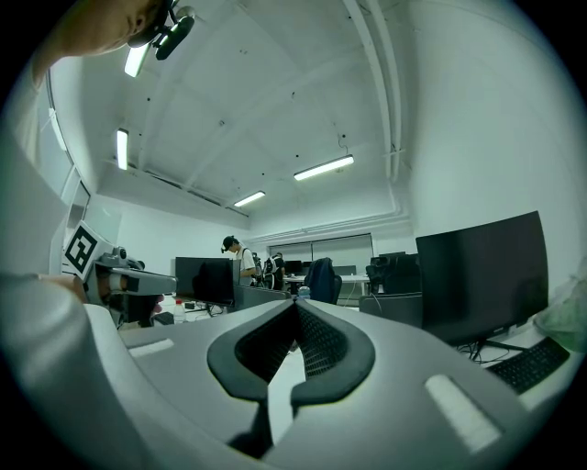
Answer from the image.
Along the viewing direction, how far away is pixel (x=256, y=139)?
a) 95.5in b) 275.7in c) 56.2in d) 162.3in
a

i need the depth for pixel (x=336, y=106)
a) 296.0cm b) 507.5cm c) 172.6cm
c

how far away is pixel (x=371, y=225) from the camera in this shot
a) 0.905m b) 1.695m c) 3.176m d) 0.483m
c

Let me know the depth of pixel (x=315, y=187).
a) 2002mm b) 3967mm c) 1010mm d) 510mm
b

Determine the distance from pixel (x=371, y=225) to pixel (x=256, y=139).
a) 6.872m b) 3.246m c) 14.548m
b

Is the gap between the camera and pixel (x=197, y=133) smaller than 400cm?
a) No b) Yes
b

